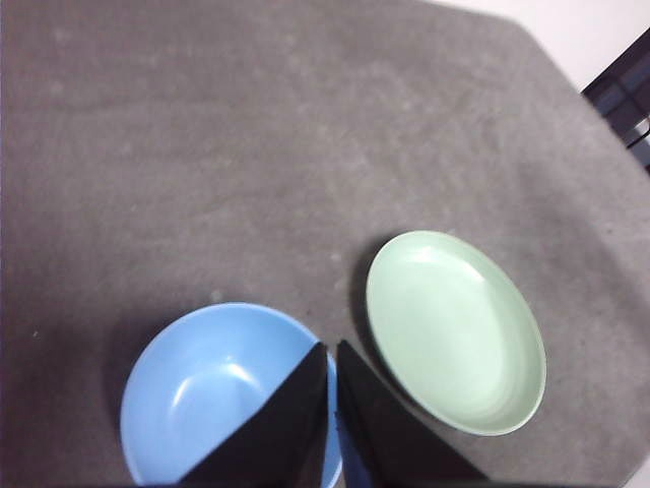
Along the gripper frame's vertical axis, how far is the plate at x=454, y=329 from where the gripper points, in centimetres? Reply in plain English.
The up/down move of the end effector in its own frame that lines it up with the plate at x=454, y=329 is 17 cm down.
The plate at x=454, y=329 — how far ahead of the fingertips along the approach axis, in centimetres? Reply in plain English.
For the fingertips to be even with the plate at x=454, y=329, the arm must advance 29 cm.
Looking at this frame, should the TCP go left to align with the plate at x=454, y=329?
No
